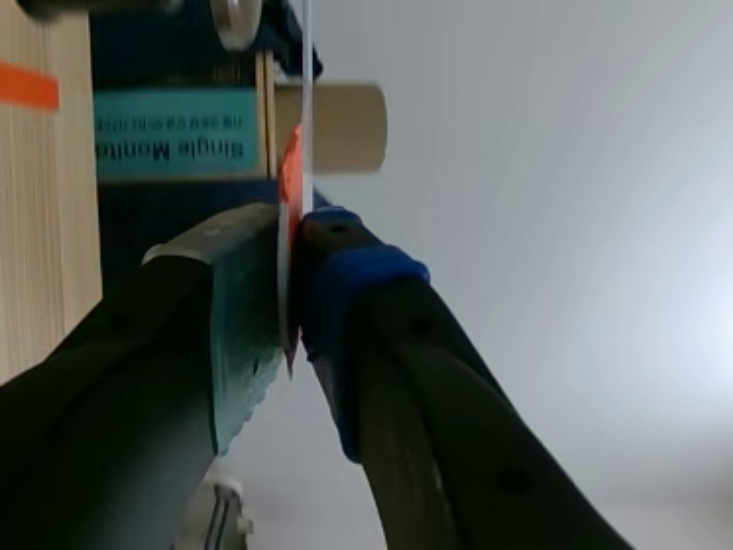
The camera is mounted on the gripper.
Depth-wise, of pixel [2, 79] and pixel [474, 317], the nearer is pixel [2, 79].
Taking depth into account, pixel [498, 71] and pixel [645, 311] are 28.6 inches apart.
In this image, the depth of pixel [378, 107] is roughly 25.1 inches.
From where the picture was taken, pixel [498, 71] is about 44.0 inches away.
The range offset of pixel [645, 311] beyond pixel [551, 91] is 18.2 inches.
